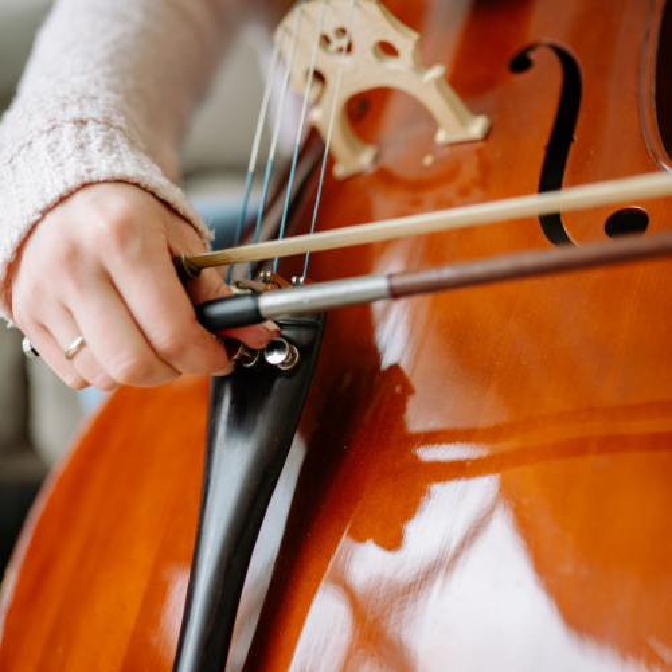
| grip width for the silver ferrule seen at (324, 296) | 11 mm |
| real distance the silver ferrule seen at (324, 296) to the f-hole seen at (558, 133) | 216 mm |
| depth reading for the f-hole seen at (558, 133) | 462 mm |
